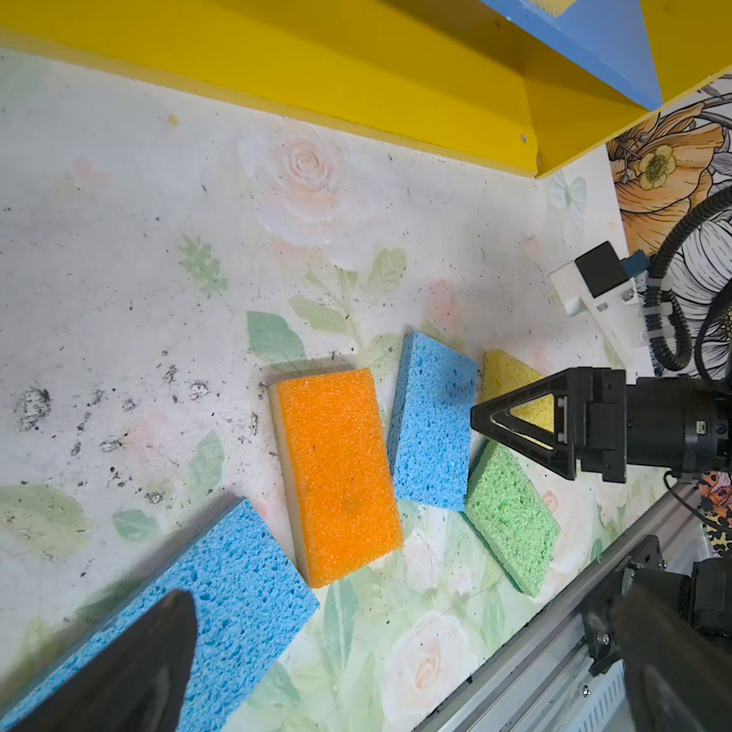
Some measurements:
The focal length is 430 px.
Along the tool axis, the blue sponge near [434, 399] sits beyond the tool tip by 23.5 cm.
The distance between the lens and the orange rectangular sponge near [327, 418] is 27.3 cm.
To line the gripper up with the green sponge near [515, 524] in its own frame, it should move 9.7 cm right and 19.4 cm down.
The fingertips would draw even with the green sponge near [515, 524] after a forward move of 21.8 cm.
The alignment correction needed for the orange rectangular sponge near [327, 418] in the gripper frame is 4.8 cm left and 6.0 cm down.
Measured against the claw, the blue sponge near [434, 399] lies right.
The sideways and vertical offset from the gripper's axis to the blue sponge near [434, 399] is 2.4 cm right and 8.4 cm down.
